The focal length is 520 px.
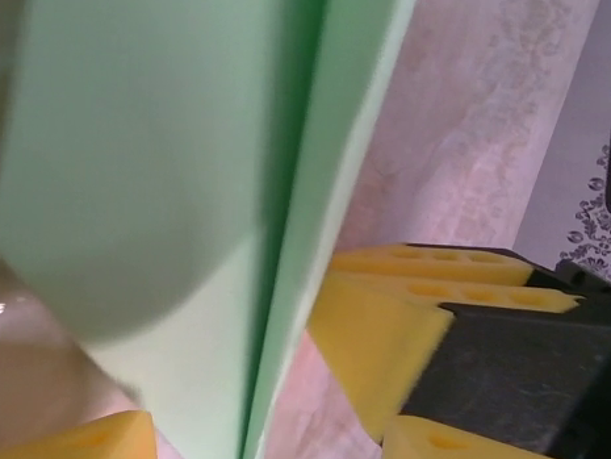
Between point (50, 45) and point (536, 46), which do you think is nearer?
point (50, 45)

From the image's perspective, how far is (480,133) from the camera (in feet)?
0.858

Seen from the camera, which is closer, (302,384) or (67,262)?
(67,262)

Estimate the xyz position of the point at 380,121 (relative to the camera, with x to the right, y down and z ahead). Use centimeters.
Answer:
(2.2, -3.2, 15.8)

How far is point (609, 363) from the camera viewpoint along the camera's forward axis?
0.102m

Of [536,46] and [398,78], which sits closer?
[398,78]

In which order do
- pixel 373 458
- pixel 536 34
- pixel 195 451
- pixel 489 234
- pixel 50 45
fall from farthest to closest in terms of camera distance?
pixel 489 234 > pixel 373 458 > pixel 536 34 > pixel 195 451 > pixel 50 45

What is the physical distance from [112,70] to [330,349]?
2.80 inches

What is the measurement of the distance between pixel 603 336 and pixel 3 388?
0.105 m

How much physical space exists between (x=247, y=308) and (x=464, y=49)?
13.7 centimetres

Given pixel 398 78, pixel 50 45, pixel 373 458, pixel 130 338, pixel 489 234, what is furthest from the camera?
pixel 489 234

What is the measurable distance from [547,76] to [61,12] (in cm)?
35.9

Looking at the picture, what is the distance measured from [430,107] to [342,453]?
0.167 meters

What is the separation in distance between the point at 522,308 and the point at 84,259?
8.1cm

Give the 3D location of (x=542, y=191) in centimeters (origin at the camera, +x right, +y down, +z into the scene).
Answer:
(25.5, -4.1, 58.0)

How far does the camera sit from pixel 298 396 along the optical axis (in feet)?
0.587

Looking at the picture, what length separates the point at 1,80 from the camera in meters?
0.061

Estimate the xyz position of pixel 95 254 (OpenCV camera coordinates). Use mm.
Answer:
(-34, 4, 81)

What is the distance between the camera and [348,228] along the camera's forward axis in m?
0.165

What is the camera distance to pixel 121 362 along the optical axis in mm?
95

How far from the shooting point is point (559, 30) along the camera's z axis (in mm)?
339

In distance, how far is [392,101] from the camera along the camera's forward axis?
16.0 centimetres

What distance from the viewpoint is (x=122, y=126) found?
0.078m
